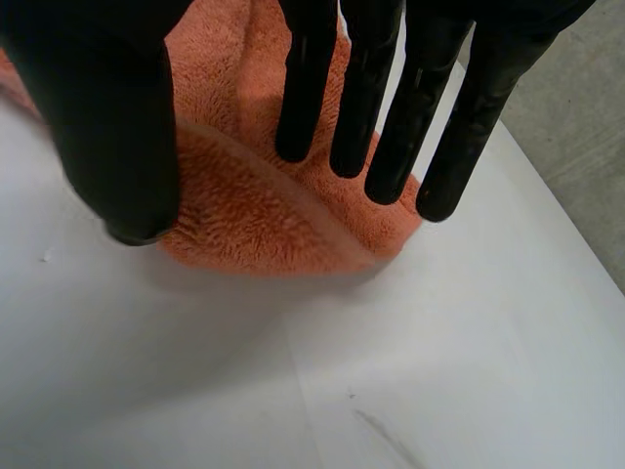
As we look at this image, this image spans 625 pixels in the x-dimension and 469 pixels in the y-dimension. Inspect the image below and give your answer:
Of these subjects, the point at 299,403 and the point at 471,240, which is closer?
the point at 299,403

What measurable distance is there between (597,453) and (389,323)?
17.0 centimetres

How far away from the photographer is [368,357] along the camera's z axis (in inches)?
6.58

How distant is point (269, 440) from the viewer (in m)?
0.123

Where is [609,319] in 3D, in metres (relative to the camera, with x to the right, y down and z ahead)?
(0.312, 0.092, 0.395)

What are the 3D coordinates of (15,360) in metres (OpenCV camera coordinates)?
(-0.074, 0.033, 0.096)

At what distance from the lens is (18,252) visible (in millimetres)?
109

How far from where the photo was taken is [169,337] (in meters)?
0.122

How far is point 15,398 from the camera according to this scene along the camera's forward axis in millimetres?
93

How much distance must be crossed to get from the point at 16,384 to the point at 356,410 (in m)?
0.111

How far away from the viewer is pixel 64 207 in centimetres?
12.4

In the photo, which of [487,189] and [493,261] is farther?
[487,189]

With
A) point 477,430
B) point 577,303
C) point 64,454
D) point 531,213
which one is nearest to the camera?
point 64,454

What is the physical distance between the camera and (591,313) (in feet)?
1.215

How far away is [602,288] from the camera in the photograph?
445mm

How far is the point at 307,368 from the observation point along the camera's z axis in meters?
0.146

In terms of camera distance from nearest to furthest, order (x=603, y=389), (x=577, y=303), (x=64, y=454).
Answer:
(x=64, y=454) → (x=603, y=389) → (x=577, y=303)

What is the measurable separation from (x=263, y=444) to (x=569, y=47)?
685mm

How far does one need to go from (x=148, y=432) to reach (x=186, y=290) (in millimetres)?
45

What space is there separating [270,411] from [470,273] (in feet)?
0.603

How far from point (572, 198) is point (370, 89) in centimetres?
54.1

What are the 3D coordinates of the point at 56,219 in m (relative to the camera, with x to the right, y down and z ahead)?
(-0.080, -0.004, 0.120)

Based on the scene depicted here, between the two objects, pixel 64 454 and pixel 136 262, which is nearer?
pixel 64 454
